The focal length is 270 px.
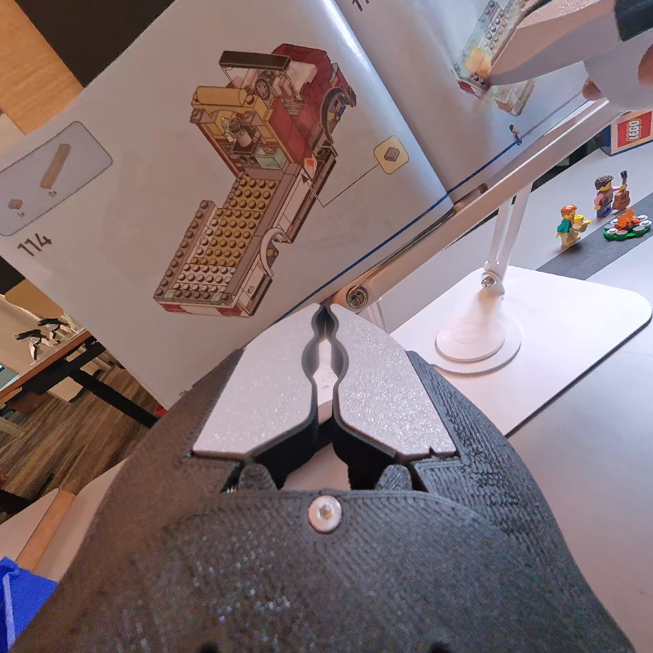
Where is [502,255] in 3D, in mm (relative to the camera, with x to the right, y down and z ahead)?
(171, -69, 266)

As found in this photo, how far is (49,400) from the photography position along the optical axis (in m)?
4.884

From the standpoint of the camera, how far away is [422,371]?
0.088m

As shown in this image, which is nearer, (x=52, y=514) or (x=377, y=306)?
(x=377, y=306)

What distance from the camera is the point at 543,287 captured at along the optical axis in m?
0.278

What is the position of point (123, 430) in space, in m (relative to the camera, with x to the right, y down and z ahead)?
(-1.777, 0.915, 2.404)

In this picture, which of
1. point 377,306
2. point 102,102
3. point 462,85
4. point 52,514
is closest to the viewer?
point 102,102

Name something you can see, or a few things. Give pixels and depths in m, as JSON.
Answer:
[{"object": "small campfire build", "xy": [627, 228], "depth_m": 0.273}, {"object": "red box", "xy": [632, 130], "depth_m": 0.363}, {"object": "white stand", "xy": [530, 339], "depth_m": 0.245}, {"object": "open instruction booklet", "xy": [318, 177], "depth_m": 0.123}]

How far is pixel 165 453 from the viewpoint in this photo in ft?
0.208

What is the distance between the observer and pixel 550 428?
19.1 cm

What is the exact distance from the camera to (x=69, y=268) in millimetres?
120

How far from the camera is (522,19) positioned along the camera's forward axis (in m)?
0.119

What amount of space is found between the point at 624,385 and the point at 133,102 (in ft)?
1.052

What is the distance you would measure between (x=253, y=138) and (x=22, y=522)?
2.212ft

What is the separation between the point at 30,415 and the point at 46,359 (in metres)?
5.176

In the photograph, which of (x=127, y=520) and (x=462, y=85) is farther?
(x=462, y=85)

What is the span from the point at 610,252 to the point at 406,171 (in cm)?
28.5

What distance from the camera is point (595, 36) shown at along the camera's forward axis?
0.097m
